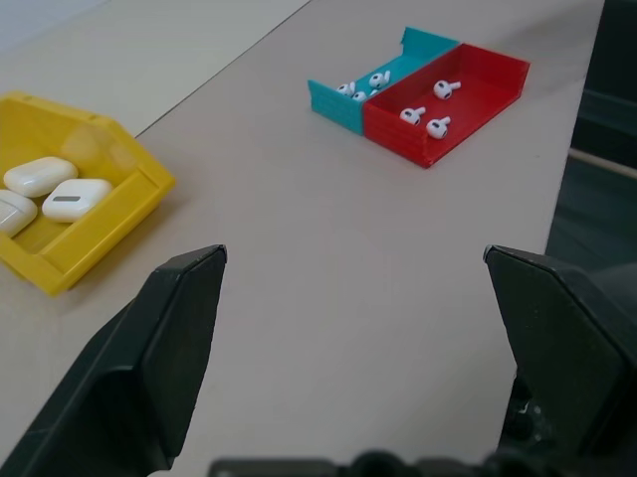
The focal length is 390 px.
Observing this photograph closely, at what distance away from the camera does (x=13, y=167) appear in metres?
0.34

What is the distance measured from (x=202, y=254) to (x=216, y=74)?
1.500ft

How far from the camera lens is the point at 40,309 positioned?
27.8 cm

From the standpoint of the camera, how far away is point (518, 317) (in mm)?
89

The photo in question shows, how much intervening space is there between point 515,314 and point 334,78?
1.314 feet

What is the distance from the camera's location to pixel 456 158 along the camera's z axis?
1.057 feet

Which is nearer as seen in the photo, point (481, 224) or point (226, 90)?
point (481, 224)

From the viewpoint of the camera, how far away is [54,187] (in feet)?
1.08

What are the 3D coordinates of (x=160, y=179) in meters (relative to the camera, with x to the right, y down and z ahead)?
(-0.120, -0.046, 0.297)

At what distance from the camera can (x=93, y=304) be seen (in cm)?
27.5

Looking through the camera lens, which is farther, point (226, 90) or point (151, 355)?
point (226, 90)

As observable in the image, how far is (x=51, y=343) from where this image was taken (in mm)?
259

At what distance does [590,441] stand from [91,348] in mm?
83

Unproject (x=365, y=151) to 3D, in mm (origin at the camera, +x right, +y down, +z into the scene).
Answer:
(41, -77, 344)

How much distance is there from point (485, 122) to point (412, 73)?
81 mm

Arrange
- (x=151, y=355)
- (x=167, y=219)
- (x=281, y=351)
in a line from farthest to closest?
(x=167, y=219), (x=281, y=351), (x=151, y=355)

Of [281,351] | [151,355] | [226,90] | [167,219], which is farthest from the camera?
[226,90]

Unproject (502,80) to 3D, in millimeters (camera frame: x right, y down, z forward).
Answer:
(173, -151, 368)

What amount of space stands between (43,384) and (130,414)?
0.774 feet

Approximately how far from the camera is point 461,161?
1.049 feet

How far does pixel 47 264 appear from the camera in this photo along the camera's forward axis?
254 millimetres

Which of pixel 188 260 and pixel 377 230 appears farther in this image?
pixel 377 230

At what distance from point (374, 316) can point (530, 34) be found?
407 millimetres
